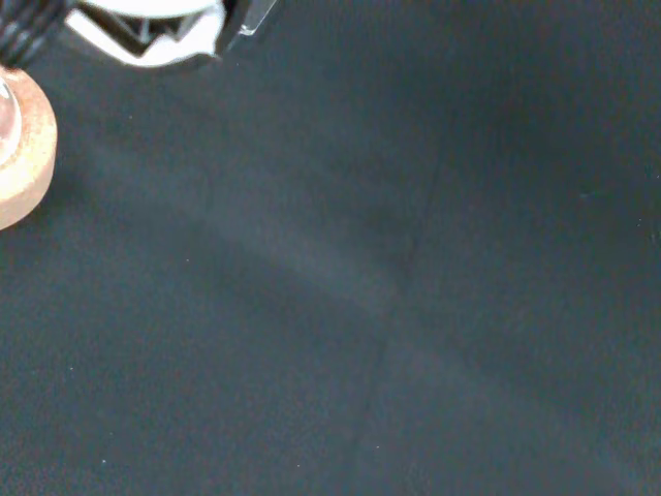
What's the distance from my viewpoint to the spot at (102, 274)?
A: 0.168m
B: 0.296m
B
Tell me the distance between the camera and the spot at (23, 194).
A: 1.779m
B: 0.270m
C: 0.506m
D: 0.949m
B
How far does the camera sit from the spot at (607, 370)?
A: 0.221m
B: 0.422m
B
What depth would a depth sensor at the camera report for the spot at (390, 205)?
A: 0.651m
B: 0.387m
B
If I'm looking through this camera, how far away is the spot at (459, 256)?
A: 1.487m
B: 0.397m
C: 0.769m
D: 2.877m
B
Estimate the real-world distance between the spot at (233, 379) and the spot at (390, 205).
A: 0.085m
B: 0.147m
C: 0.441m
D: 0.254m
B
